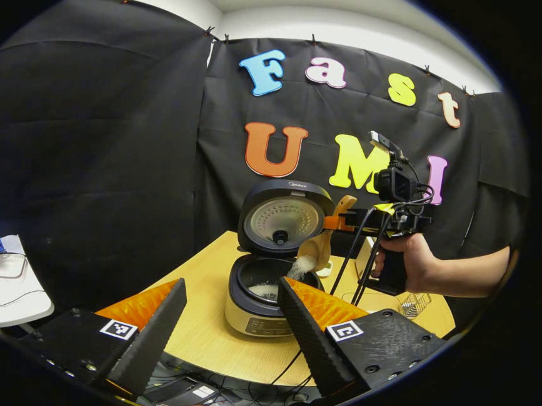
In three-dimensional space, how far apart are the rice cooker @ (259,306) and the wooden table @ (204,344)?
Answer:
Estimated: 16.8 centimetres.
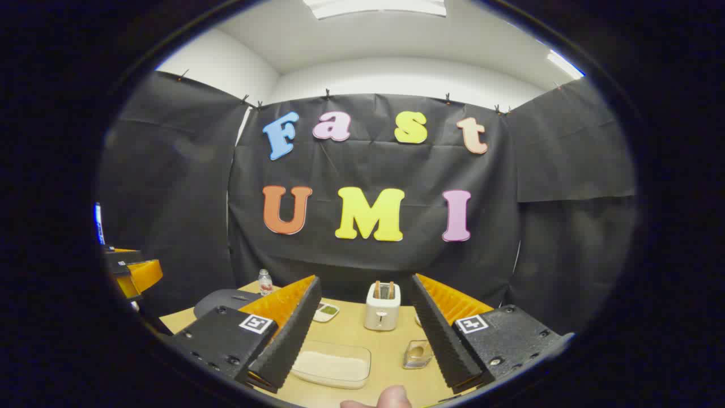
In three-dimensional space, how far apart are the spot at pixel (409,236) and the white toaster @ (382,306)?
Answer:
Estimated: 47.5 centimetres.
